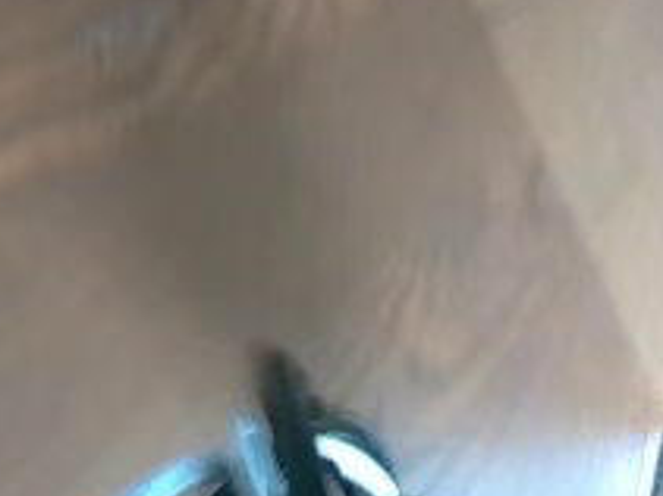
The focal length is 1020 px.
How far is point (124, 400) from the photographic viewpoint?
377 millimetres

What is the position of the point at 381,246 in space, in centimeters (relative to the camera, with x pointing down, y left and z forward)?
(-0.1, -2.5, 61.4)

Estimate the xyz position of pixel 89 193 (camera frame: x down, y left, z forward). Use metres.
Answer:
(-0.021, 0.095, 0.393)

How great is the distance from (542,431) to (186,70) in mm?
381

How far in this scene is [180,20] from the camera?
49.4cm

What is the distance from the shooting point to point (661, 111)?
909 mm

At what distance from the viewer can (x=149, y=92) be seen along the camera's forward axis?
17.82 inches

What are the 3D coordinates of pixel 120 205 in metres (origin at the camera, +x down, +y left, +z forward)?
(-0.017, 0.086, 0.410)

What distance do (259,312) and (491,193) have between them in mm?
365

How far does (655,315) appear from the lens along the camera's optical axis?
38.56 inches

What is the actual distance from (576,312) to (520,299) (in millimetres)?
121

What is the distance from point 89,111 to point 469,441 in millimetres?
328

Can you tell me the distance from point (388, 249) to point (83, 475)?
30.3 centimetres

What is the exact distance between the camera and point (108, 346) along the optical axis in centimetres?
37.8

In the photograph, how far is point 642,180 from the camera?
0.935 meters

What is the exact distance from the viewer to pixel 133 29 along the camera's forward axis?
0.457m

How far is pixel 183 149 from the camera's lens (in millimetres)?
462
